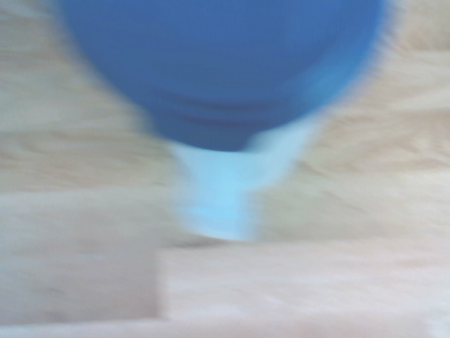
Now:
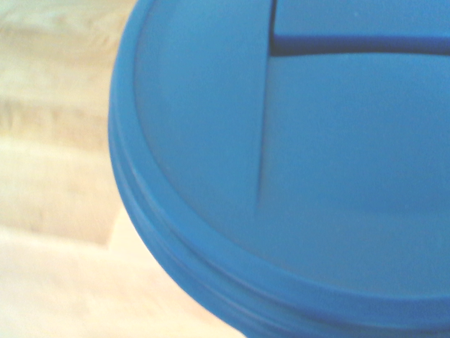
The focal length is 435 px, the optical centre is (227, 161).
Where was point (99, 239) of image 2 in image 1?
[149, 314]
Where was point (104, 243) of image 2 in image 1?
[157, 318]
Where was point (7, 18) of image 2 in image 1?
out of view
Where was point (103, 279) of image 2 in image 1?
out of view
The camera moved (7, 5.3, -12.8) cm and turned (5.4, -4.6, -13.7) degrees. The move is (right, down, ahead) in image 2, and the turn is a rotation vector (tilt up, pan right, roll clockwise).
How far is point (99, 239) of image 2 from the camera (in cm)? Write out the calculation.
In image 1: (149, 314)
Lens distortion: small
With the camera's turn undone = (149, 314) rotated by (-5.4, 4.6, 13.7) degrees = (143, 339)
Shift in y = 339 - 239 = 100 px
Pixels from centre = 339 - 161 = 178 px
Depth = (focal length * move down - pixels from centre * move ahead) / shift = (435 * 5.3 - 178 * (-12.8)) / 100 = (2305.5 - (-2278.4)) / 100 = 4583.9 / 100 = 45.8 cm
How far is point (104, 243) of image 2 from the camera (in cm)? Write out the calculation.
In image 1: (157, 318)
Lens distortion: small
With the camera's turn undone = (157, 318) rotated by (-5.4, 4.6, 13.7) degrees = (149, 346)
Shift in y = 346 - 243 = 103 px
Pixels from centre = 346 - 161 = 185 px
Depth = (focal length * move down - pixels from centre * move ahead) / shift = (435 * 5.3 - 185 * (-12.8)) / 103 = (2305.5 - (-2368)) / 103 = 4673.5 / 103 = 45.4 cm
